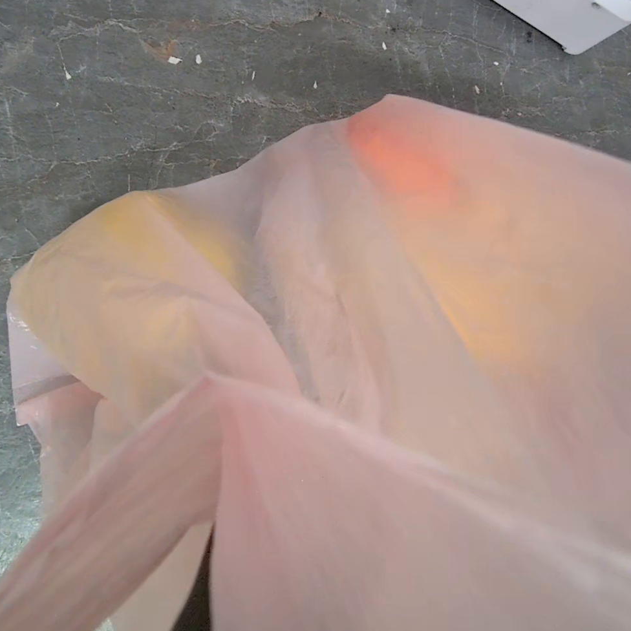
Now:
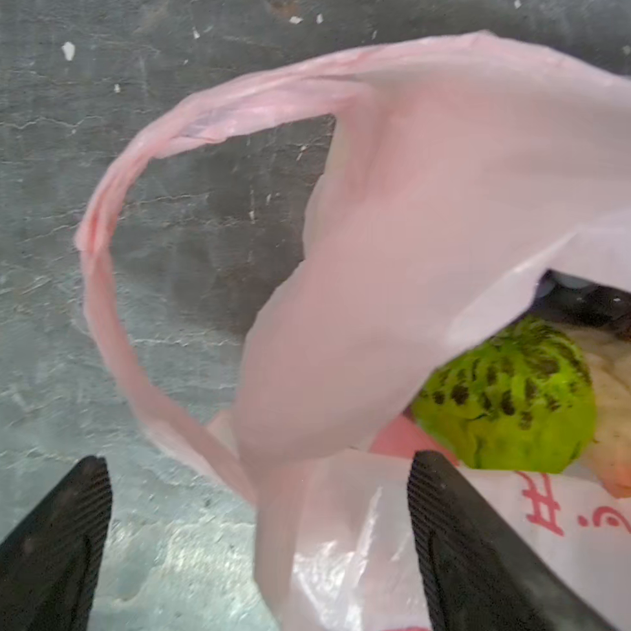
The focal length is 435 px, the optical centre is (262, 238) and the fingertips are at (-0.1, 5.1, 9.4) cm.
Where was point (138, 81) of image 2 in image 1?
[3, 127]
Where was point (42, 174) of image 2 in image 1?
out of view
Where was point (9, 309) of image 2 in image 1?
out of view
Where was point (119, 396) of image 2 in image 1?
out of view
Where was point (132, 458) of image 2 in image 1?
[13, 532]
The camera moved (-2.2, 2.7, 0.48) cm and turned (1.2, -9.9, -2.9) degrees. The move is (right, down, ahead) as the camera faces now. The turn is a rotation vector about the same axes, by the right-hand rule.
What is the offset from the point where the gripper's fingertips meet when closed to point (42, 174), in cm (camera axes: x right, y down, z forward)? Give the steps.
In image 1: out of view, so can't triangulate
Depth ≈ 23.3 cm
Right of the camera ≈ -11.8 cm
Down from the camera ≈ -3.2 cm
From the fingertips = (right, down, depth) − fingertips = (-11.8, -3.2, 23.3) − (-0.1, 5.1, 9.4) = (-11.7, -8.3, 13.9) cm
If I closed now, would that point be between the fingertips? no
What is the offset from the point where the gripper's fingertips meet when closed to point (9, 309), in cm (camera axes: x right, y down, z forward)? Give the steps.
In image 1: out of view, so can't triangulate
Depth ≈ 22.1 cm
Right of the camera ≈ -12.9 cm
Down from the camera ≈ 3.4 cm
From the fingertips = (right, down, depth) − fingertips = (-12.9, 3.4, 22.1) − (-0.1, 5.1, 9.4) = (-12.8, -1.7, 12.7) cm
If I closed now, would that point be between the fingertips? no
